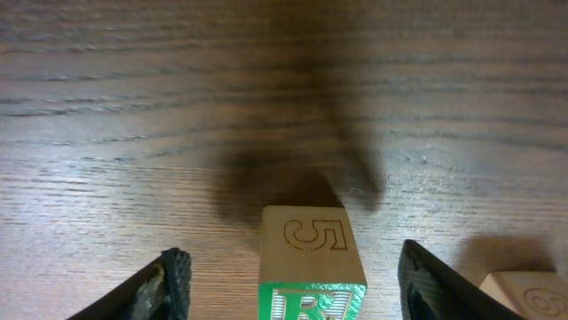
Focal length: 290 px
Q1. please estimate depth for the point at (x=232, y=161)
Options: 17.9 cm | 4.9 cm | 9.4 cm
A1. 9.4 cm

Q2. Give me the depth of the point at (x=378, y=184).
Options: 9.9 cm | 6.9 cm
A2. 9.9 cm

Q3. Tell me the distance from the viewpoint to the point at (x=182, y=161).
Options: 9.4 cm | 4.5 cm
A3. 9.4 cm

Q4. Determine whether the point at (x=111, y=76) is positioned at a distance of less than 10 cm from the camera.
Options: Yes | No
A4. Yes

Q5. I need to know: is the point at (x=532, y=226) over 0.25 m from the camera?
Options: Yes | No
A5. No

